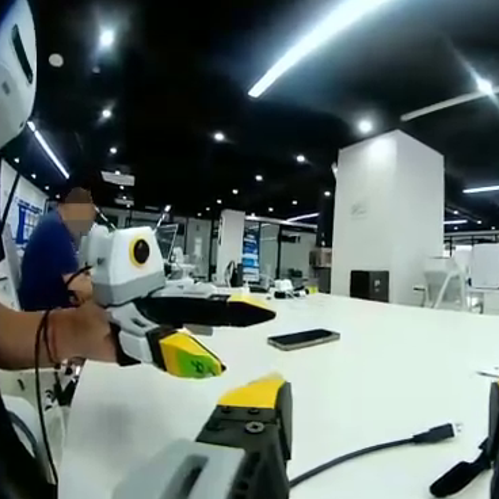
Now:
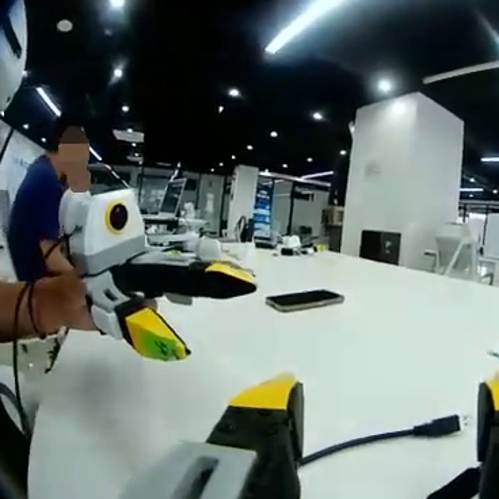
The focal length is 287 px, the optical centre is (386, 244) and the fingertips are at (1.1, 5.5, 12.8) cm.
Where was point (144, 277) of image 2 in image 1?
[165, 309]
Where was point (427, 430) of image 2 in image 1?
[425, 438]
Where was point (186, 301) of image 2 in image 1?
[207, 332]
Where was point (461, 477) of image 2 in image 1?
[457, 468]
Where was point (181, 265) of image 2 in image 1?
[200, 297]
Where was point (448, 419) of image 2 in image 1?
[443, 427]
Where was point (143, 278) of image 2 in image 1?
[164, 310]
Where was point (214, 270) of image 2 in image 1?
[235, 300]
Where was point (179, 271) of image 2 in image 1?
[200, 303]
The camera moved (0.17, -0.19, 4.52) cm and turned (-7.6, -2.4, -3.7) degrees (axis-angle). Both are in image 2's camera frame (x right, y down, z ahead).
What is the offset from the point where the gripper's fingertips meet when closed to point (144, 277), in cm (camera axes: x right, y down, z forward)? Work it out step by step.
In image 1: (165, 309)
Lens distortion: too large to triangulate
Depth by eye ≈ 19.0 cm
Right of the camera ≈ -22.1 cm
Down from the camera ≈ 2.9 cm
From the fingertips = (right, down, depth) - fingertips = (-22.1, 2.9, 19.0) - (1.1, 5.5, 12.8) = (-23.2, -2.6, 6.2) cm
Between the fingers? no
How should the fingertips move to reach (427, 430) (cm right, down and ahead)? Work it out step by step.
In image 1: (425, 438)
Lens distortion: too large to triangulate
Depth by eye ≈ 21.3 cm
Right of the camera ≈ 3.6 cm
Down from the camera ≈ 16.4 cm
From the fingertips = (right, down, depth) - fingertips = (3.6, 16.4, 21.3) - (1.1, 5.5, 12.8) = (2.5, 10.9, 8.5) cm
Between the fingers? no
